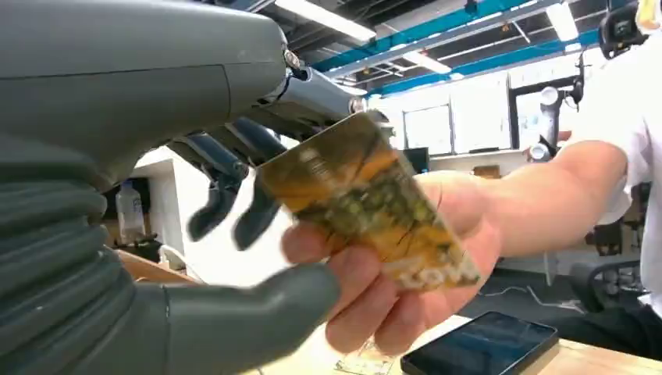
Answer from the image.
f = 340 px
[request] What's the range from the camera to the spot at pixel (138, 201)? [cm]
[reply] 96.3 centimetres
